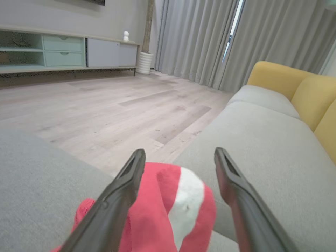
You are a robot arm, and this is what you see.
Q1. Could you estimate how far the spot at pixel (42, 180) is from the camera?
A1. 30.6cm from the camera.

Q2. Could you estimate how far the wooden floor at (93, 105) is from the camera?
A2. 157.2cm from the camera.

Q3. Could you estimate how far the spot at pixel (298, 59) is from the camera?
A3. 262.9cm from the camera.

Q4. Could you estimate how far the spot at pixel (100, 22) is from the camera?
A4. 246.3cm from the camera.

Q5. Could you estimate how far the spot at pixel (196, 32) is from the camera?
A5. 326.8cm from the camera.

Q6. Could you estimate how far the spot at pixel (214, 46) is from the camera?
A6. 317.6cm from the camera.

